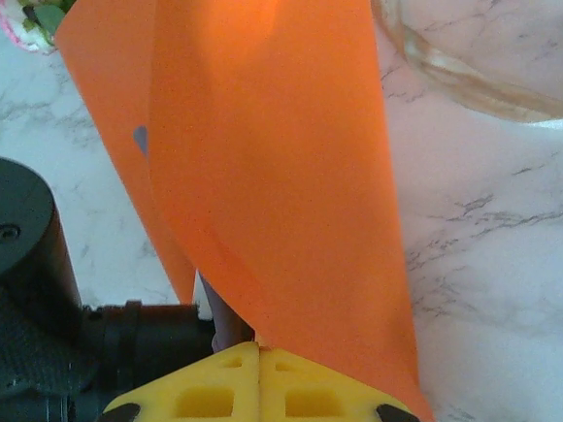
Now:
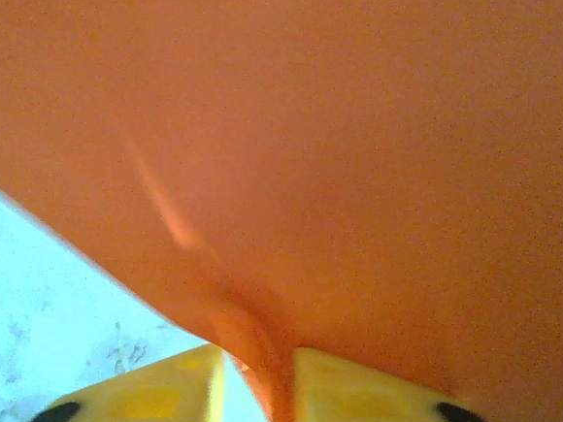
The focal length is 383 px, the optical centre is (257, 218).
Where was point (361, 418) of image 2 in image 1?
on the gripper
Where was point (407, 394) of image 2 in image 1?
on the gripper
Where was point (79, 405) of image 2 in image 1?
on the gripper
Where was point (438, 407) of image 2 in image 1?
on the gripper
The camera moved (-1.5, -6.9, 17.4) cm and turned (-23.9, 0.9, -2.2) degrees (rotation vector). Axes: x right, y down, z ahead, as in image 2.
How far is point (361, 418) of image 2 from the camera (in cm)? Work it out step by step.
Same point in image 1: it moves with the camera, so can't triangulate
Depth ≈ 6.1 cm
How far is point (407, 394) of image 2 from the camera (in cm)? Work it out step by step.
Same point in image 1: it moves with the camera, so can't triangulate
Depth ≈ 6.8 cm
